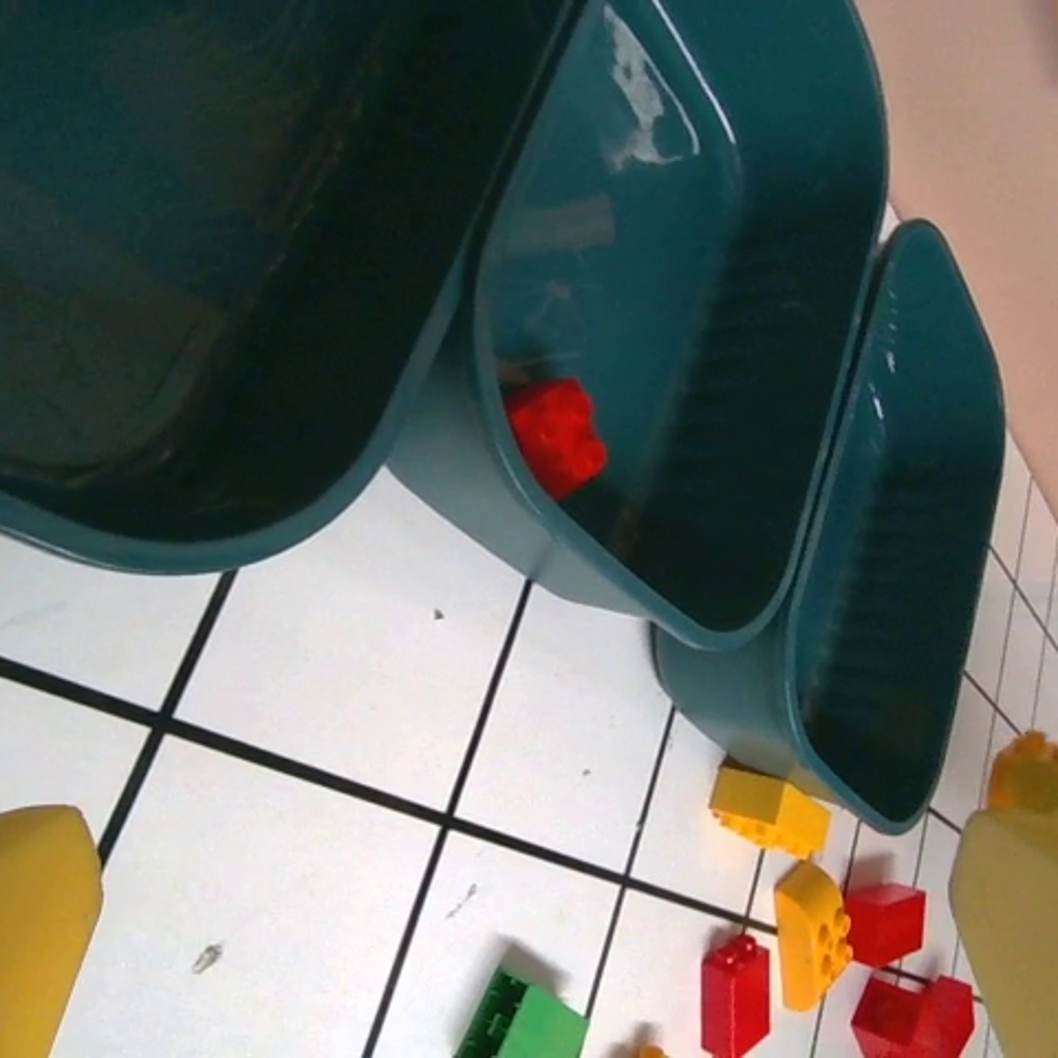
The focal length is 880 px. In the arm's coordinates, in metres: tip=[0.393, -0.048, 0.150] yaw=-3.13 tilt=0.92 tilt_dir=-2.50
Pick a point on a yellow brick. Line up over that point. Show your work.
Yellow brick: at (812, 924)
Going straight down, the gripper lands at: (59, 702)
Offset right in the picture: about 0.323 m
Offset up in the picture: about -0.140 m
Picture right, in the arm's axes = (cos(yaw), sin(yaw)) = (cos(-3.13), sin(-3.13)) = (-1.000, -0.012)
Picture up, in the arm's axes = (-sin(yaw), cos(yaw)) = (0.012, -1.000)
Move = offset right * picture right + offset up * picture up = 0.323 * (-1.000, -0.012) + (-0.140) * (0.012, -1.000) = (-0.325, 0.136) m
Target = tip + move = (0.393, -0.048) + (-0.325, 0.136) = (0.068, 0.088) m
Distance to move = sqrt((-0.325)^2 + 0.136^2) = 0.352 m
Lined up already (within 0.02 m)? 0.352 >= 0.02, so no
